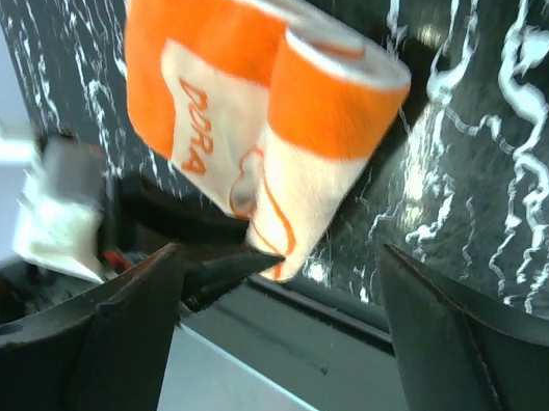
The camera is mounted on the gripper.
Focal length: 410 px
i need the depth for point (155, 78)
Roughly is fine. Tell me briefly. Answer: Roughly 329mm from the viewpoint.
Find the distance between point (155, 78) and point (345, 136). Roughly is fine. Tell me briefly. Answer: 184mm or so.
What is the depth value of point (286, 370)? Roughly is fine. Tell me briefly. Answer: Depth: 443mm.
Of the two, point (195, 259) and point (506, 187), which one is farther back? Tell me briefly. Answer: Looks like point (195, 259).
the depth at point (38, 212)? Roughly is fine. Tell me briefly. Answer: Roughly 196mm.
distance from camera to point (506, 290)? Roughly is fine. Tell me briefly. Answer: Close to 254mm.
